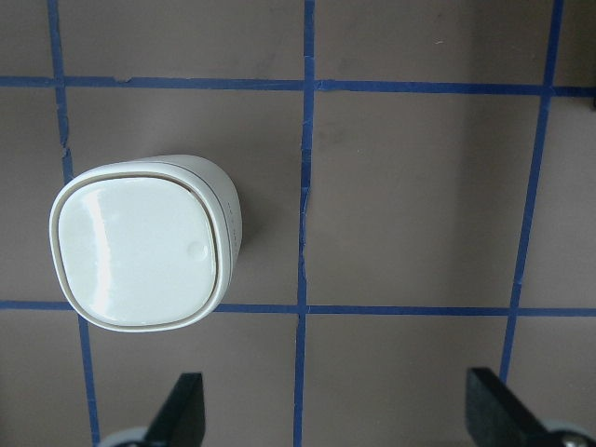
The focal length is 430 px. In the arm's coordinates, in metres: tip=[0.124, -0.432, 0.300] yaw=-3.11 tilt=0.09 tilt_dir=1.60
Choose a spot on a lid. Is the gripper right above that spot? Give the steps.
Lid: at (135, 235)
Going straight down, the gripper lands at: (312, 226)
Offset right in the image ≈ -0.133 m
Offset up in the image ≈ 0.022 m, ignoring height (the point only appears below the landing spot because of the viewpoint)
Image right, in the arm's axes = (cos(yaw), sin(yaw)) = (cos(-3.11), sin(-3.11)) = (-1.000, -0.032)
Image up, in the arm's axes = (-sin(yaw), cos(yaw)) = (0.032, -1.000)
Move = offset right * image right + offset up * image up = -0.133 * (-1.000, -0.032) + 0.022 * (0.032, -1.000) = (0.134, -0.018) m
New position = tip + move = (0.124, -0.432) + (0.134, -0.018) = (0.258, -0.450) m
Length of the move = sqrt(0.134^2 + (-0.018)^2) = 0.135 m
Lined up (within 0.02 m)? 0.135 >= 0.02, so no
